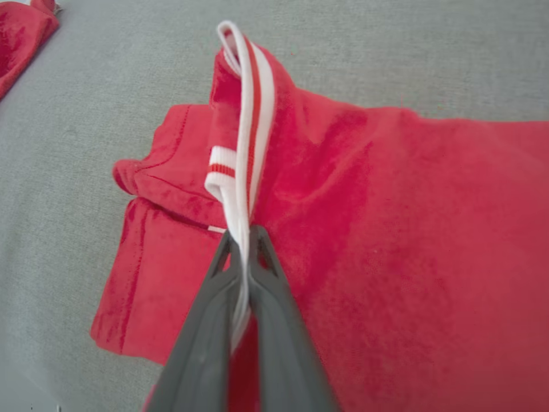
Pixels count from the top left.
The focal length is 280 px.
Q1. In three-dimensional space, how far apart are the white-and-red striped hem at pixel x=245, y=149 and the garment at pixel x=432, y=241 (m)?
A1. Approximately 0.096 m.

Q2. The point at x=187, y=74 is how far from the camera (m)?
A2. Approximately 0.223 m.

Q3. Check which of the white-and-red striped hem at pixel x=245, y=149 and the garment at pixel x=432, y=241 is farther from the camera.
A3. The garment.

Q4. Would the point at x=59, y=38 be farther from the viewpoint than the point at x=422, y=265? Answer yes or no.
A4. Yes.

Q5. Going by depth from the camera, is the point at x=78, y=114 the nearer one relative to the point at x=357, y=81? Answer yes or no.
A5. No.

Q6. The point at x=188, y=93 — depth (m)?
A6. Approximately 0.214 m.

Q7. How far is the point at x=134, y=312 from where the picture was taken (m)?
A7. Approximately 0.162 m.

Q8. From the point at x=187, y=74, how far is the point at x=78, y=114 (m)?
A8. Approximately 0.109 m.

